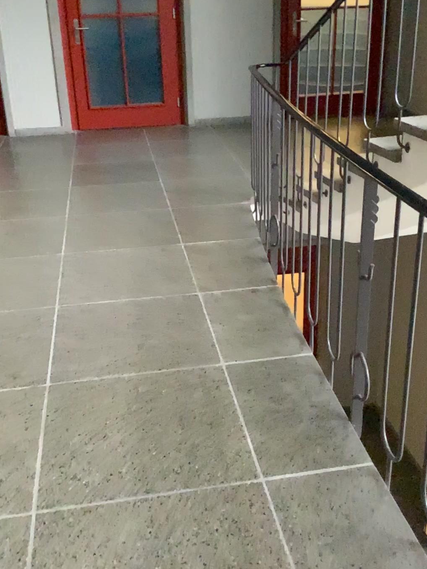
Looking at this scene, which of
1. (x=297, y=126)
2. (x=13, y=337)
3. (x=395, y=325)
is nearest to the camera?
(x=395, y=325)

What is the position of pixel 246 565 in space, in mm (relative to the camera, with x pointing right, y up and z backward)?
(89, -741, -1820)

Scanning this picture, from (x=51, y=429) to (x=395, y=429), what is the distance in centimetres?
116

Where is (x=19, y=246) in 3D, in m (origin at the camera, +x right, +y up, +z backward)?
(-1.13, 0.22, -3.92)

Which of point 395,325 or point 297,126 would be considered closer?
point 395,325

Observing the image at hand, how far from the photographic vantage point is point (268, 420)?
7.83 ft

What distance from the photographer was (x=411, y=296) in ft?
5.83

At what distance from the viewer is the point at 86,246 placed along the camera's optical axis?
3.89 metres

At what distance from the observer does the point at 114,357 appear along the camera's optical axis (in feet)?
9.16

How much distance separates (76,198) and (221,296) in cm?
188

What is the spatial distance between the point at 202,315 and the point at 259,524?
1283 mm

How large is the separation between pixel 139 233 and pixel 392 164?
61.9 inches

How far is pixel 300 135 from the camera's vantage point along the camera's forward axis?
319cm

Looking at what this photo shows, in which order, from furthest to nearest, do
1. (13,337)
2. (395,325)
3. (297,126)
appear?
(297,126) > (13,337) > (395,325)

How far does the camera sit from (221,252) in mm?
3775

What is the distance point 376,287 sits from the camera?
6.73ft

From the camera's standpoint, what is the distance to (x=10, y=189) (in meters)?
4.96

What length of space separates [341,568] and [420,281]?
2.56 feet

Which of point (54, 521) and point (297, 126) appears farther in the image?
point (297, 126)

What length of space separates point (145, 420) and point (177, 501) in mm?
428

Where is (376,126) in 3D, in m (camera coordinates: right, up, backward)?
(0.81, 0.79, -3.29)

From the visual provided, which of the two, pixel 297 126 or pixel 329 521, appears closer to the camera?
pixel 329 521

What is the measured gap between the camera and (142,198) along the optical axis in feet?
15.4
